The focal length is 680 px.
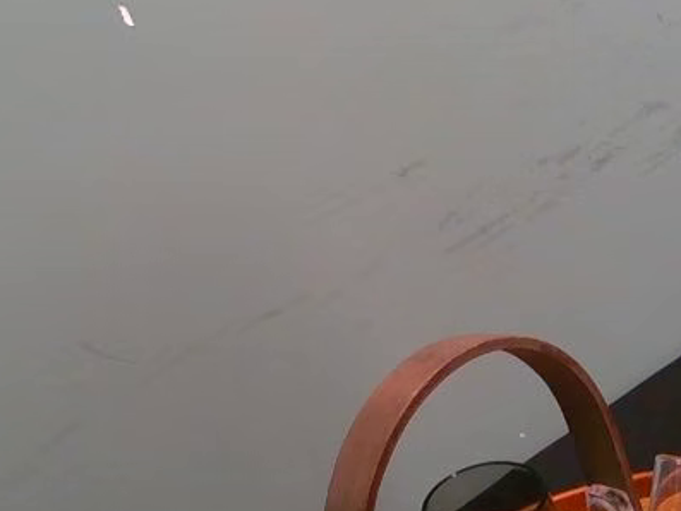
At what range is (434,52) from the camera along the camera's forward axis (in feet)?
1.363

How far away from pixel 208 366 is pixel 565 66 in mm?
292

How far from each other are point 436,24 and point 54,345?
0.285 meters

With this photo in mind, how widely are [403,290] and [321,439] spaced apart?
10.6cm

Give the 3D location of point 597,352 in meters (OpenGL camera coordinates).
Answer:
(0.182, -0.069, -0.485)

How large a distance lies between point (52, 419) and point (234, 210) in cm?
15.4

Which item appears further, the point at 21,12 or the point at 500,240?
the point at 500,240

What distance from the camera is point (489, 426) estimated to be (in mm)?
461

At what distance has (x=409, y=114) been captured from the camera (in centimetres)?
41.4

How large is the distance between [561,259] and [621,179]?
70 millimetres

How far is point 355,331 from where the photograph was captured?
0.417 metres

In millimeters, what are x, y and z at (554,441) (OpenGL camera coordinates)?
(151, -131, -476)

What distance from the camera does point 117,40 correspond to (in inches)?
13.88

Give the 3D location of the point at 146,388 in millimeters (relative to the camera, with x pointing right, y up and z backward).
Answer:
(-110, -75, -377)

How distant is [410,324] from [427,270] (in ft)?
0.118

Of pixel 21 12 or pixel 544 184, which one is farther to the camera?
pixel 544 184

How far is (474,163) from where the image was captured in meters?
0.435

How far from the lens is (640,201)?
0.485 m

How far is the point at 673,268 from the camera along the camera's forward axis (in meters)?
0.501

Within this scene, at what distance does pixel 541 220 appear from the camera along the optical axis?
457 mm
